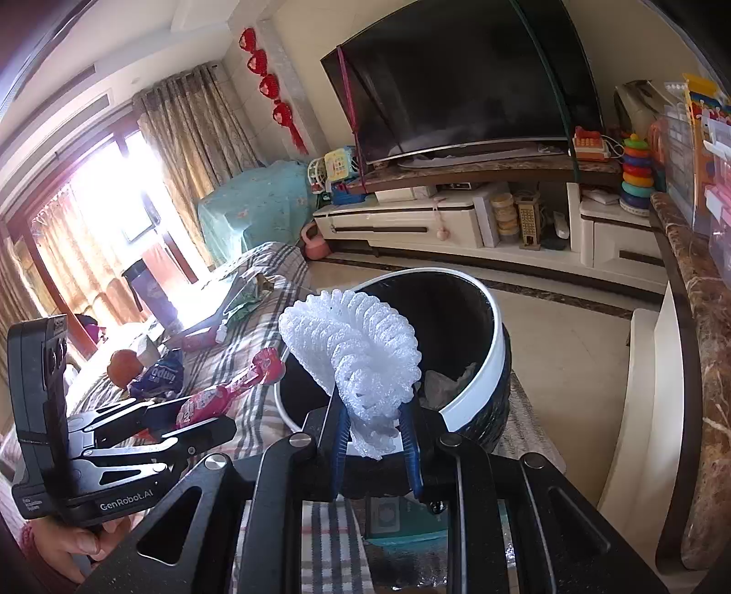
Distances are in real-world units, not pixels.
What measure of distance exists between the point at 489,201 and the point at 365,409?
1.038 metres

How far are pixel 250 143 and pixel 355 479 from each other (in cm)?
293.7

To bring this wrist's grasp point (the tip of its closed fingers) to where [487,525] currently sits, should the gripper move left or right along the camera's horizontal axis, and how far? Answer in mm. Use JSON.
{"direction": "right", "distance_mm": 24}

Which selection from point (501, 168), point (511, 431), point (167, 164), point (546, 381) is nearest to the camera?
point (511, 431)

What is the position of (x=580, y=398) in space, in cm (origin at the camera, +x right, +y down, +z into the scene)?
(52.1, 21.1, 53.7)

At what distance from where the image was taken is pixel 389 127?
116.4 centimetres

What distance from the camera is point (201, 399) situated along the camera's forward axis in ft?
0.528

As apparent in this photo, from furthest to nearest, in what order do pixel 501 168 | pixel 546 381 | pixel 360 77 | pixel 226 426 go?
pixel 360 77 > pixel 501 168 > pixel 546 381 > pixel 226 426

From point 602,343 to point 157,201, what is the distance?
3075 millimetres

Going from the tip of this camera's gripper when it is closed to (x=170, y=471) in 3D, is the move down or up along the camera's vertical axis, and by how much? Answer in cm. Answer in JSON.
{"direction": "down", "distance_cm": 3.9}

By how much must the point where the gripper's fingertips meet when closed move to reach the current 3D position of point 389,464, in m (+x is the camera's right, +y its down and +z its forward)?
(0.010, 0.053, 0.022)

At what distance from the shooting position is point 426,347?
0.327 meters

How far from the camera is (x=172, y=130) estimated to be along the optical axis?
1596mm

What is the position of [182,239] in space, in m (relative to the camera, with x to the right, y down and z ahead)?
(-1.730, -0.686, 2.086)

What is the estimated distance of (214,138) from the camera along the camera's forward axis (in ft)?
6.289

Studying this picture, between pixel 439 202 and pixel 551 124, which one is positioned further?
pixel 439 202

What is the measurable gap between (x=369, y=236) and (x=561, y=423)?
49.37 inches

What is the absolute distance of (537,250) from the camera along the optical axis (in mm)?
886

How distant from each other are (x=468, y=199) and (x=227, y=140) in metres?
2.346

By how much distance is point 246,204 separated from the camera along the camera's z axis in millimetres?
1718

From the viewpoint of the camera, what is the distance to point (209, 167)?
6.543ft

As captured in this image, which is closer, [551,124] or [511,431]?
[511,431]

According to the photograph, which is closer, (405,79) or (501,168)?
(501,168)

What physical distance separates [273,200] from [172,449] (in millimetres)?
1861

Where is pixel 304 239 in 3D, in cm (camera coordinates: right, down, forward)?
(-44.8, -49.7, 179.7)

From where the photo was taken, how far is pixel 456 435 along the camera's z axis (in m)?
0.080

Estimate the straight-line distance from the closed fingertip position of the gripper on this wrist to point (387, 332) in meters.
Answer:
0.029
